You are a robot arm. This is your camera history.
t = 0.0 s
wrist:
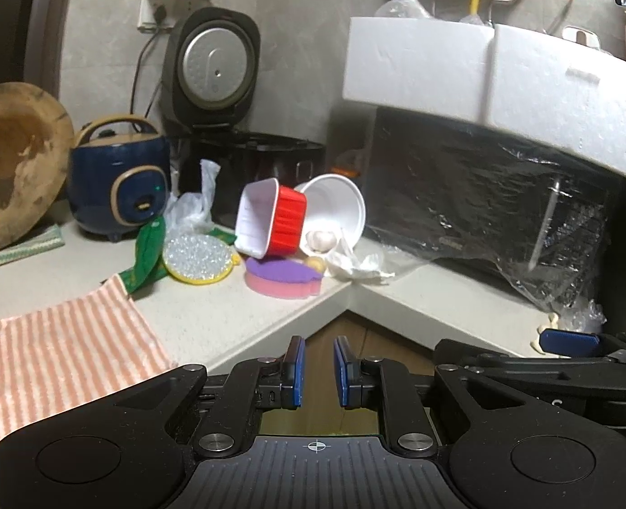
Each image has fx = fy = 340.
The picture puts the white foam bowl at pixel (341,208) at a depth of 59.8 cm.
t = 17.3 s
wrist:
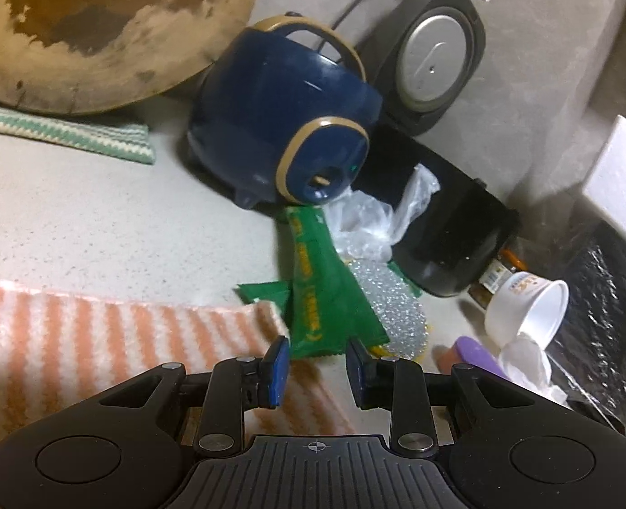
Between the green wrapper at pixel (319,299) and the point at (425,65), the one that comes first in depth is the green wrapper at pixel (319,299).
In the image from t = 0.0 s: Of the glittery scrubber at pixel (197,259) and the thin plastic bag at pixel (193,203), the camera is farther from the thin plastic bag.
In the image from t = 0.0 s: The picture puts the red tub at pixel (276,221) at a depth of 45.5 cm.
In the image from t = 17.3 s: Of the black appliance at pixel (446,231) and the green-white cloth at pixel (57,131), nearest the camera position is the green-white cloth.
